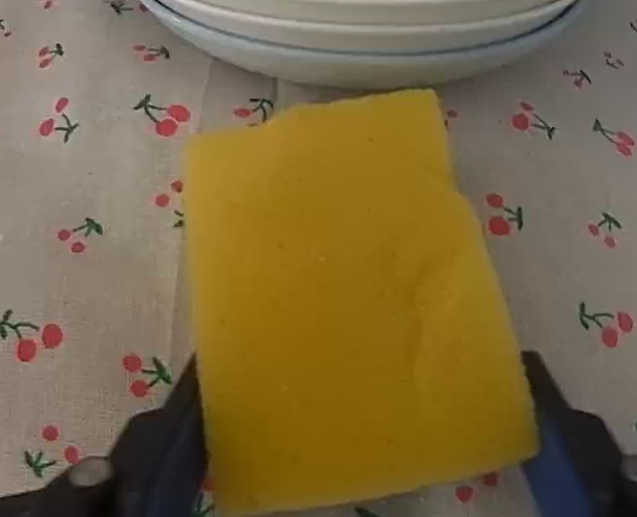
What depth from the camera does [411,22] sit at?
0.126 m

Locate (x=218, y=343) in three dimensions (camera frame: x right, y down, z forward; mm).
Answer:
(-19, 16, 104)

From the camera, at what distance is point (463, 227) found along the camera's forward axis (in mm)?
109

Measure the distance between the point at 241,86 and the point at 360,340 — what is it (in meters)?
0.099

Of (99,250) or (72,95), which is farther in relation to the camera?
(72,95)

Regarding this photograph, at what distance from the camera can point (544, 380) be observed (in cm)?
9.9

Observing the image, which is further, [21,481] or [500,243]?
[500,243]

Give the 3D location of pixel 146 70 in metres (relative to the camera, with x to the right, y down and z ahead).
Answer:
(-0.056, -0.059, 0.164)

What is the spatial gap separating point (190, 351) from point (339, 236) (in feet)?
0.154

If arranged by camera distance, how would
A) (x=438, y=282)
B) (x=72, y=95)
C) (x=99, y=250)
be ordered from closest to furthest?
(x=438, y=282) → (x=99, y=250) → (x=72, y=95)

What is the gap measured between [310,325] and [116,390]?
5.3cm

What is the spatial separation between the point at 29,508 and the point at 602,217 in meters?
0.161

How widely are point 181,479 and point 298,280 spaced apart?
0.044m

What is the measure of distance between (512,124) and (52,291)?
0.469ft

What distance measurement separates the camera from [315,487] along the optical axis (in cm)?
9.3

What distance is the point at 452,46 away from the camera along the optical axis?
0.134 metres

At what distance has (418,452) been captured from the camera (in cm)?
9.3

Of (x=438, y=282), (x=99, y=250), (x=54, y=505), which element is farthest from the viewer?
(x=99, y=250)

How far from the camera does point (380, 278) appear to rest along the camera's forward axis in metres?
0.106

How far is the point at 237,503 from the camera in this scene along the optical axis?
0.093 meters

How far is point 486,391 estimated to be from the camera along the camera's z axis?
0.313 ft

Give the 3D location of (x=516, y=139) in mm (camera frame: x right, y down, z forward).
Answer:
(61, -37, 160)

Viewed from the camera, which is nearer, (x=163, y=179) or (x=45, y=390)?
(x=45, y=390)
